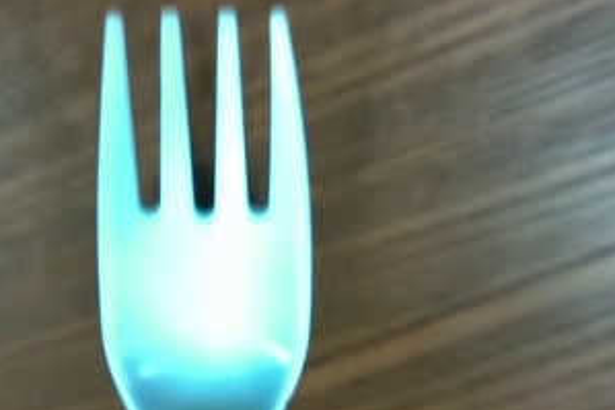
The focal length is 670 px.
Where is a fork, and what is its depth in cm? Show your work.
Pixel: (206, 270)
Edges: (100, 306), (308, 302)
Apparent span = √((308 - 100)² + (306 - 302)²) = 208 px
True span ≈ 2.7 cm
Distance from the camera = focal length · true span / apparent span = 670 · 2.7 / 208 = 8.7 cm
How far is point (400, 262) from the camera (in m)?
0.092
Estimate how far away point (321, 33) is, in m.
0.079
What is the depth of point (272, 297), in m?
0.085
